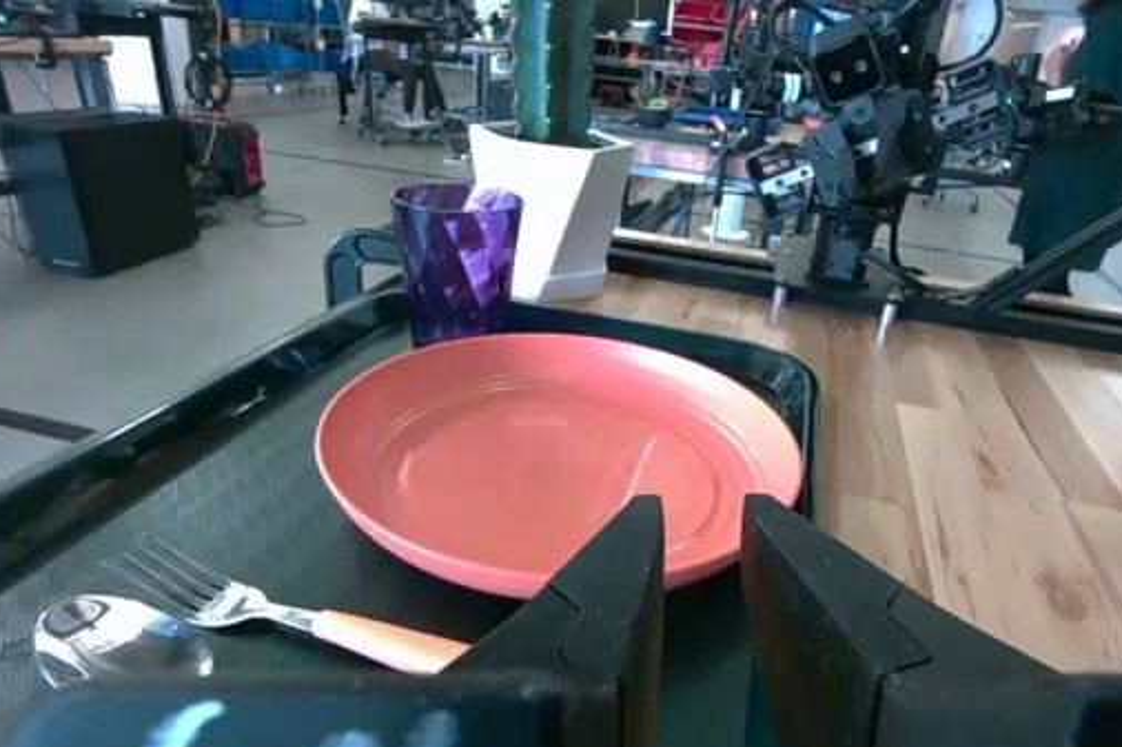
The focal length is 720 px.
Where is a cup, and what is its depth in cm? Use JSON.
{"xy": [453, 218], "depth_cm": 46.0}
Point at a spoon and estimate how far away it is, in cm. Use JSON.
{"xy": [103, 635], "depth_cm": 24.7}
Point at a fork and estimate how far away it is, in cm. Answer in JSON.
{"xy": [218, 601], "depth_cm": 28.6}
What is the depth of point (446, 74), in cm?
536.5
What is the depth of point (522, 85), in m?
0.612
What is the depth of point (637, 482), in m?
0.392
